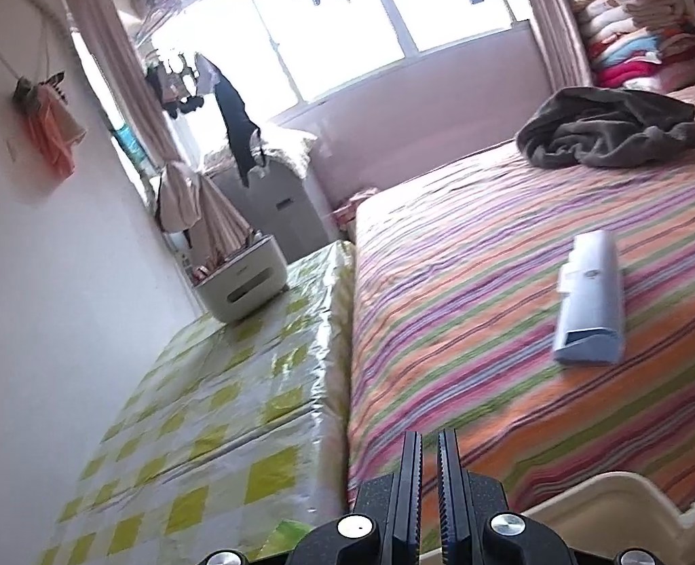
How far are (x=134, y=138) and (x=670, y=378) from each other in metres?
1.99

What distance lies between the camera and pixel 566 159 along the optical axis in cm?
74.7

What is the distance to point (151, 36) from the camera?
2.05m

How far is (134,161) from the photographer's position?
5.329ft

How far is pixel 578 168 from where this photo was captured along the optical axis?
70.8cm

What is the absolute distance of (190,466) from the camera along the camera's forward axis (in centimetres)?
43.3

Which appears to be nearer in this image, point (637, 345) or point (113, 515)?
point (637, 345)

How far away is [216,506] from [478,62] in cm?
282.1

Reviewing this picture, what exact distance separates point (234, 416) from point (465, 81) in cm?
261.7

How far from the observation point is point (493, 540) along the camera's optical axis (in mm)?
70

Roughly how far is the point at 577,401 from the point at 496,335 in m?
0.12

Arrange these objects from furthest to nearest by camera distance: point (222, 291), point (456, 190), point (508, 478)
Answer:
point (456, 190) > point (222, 291) > point (508, 478)

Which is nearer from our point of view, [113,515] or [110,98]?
[113,515]

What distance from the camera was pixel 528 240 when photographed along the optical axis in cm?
48.9

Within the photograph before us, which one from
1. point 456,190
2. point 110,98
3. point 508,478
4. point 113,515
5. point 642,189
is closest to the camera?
point 508,478

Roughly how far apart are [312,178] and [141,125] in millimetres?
1043

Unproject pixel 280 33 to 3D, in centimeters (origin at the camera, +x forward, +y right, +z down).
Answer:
(239.8, -51.0, -165.0)

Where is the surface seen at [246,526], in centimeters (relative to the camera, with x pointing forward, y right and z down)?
(29.3, -9.1, 19.3)

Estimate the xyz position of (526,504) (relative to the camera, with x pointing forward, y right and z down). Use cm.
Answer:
(23.3, 11.7, 14.9)

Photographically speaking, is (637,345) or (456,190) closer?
(637,345)

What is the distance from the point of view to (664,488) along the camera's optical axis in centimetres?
23.1

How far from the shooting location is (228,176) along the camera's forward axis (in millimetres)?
2024

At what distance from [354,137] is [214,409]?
234.0 centimetres
